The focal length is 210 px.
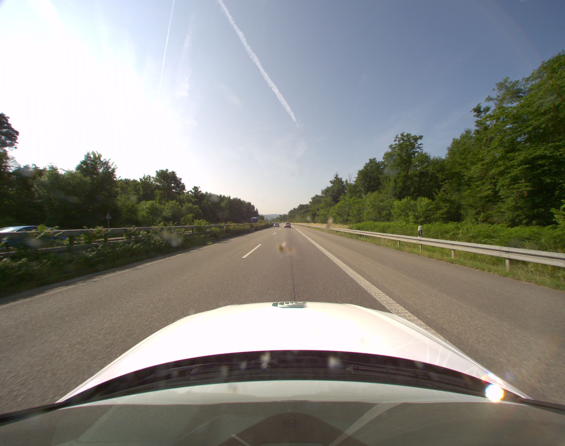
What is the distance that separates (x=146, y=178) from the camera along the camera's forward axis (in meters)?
68.2

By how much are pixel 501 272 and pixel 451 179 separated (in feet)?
139

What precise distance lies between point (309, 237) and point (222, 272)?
52.9 feet

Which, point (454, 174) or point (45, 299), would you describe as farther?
point (454, 174)

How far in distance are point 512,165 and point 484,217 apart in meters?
12.9

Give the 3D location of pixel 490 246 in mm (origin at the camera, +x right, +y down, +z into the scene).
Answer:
(6285, 761, 6516)

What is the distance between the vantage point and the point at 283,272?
660 centimetres

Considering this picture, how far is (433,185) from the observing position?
5097 centimetres

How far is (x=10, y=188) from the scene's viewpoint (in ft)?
95.6

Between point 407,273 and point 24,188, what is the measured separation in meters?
48.3

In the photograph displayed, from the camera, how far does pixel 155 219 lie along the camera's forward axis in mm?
51354

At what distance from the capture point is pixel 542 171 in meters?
17.0

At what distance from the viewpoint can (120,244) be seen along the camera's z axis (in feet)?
28.2

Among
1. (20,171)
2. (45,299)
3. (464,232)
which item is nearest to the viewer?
(45,299)

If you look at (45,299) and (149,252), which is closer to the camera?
(45,299)

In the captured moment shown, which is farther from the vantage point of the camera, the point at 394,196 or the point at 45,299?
the point at 394,196

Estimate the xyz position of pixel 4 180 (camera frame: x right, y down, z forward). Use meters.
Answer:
(-40.01, -5.71, 29.95)

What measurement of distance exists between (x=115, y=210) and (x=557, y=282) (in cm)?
4964

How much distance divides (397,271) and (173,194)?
265 ft

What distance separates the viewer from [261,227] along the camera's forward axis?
1961 inches

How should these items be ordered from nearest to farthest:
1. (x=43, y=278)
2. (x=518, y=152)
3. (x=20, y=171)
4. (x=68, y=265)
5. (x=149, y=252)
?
(x=43, y=278)
(x=68, y=265)
(x=149, y=252)
(x=518, y=152)
(x=20, y=171)

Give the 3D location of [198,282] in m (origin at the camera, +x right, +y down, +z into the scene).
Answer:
(-2.32, 1.58, 5.56)

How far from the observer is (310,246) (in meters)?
13.7
